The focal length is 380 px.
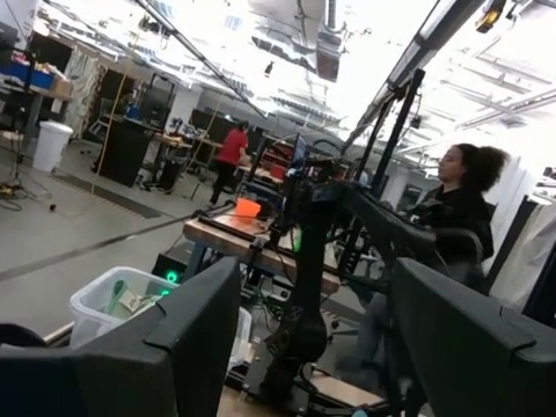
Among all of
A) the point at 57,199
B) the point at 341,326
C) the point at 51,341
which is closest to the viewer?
the point at 51,341

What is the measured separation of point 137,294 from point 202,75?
18.929ft

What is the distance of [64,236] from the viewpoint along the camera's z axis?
3.37m

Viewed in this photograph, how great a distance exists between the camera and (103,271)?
3000 millimetres

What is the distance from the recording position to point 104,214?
429.1 cm

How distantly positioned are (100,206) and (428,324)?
4936 mm

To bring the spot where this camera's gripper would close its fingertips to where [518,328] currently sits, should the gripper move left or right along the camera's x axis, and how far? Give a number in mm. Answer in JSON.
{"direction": "right", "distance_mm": 30}

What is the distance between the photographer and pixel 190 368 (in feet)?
0.21

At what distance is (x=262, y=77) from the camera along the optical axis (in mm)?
5825

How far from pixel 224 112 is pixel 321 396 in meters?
5.71

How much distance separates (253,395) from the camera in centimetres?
68.2

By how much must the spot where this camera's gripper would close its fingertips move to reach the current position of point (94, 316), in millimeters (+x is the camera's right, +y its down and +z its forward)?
(-257, 124, 392)

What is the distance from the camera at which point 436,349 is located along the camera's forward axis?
8.2cm

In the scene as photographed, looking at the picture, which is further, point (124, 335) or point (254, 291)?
point (254, 291)

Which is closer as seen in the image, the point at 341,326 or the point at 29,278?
the point at 29,278

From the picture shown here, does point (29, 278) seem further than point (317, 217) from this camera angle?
Yes

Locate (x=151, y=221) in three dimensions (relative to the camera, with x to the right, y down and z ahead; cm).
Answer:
(-155.9, 16.4, 465.6)

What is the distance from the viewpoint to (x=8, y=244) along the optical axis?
2850 millimetres

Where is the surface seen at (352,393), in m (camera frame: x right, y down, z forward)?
(0.158, 0.390, 0.781)

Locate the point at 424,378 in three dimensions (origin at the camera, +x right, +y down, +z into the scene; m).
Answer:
(0.035, 0.041, 0.088)

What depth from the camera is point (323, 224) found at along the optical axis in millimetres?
740

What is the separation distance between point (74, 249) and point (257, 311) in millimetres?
1661

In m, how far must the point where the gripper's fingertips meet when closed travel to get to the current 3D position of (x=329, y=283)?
1.60

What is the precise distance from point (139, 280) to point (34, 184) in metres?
4.58

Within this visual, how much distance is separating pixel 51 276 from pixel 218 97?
404.4 cm

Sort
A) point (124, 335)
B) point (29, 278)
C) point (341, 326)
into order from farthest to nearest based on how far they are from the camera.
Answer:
point (341, 326)
point (29, 278)
point (124, 335)

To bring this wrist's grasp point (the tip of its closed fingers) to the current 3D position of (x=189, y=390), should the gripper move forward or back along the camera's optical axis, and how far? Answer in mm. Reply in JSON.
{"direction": "back", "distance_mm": 45}
